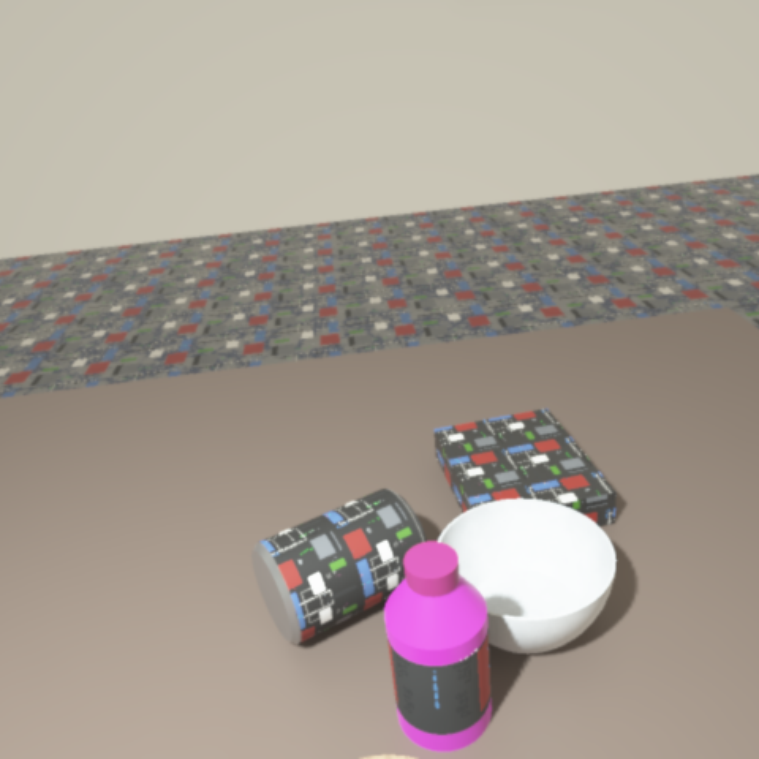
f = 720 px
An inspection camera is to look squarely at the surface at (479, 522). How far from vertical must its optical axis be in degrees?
80
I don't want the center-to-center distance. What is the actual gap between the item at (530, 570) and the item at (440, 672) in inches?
0.4
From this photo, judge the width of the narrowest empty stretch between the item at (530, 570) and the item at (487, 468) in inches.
0.4
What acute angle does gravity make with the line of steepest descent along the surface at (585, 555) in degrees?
22
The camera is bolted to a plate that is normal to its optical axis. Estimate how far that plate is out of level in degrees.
63
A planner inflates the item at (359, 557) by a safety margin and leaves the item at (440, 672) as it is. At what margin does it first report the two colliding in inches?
2.1
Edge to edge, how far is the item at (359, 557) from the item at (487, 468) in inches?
2.2
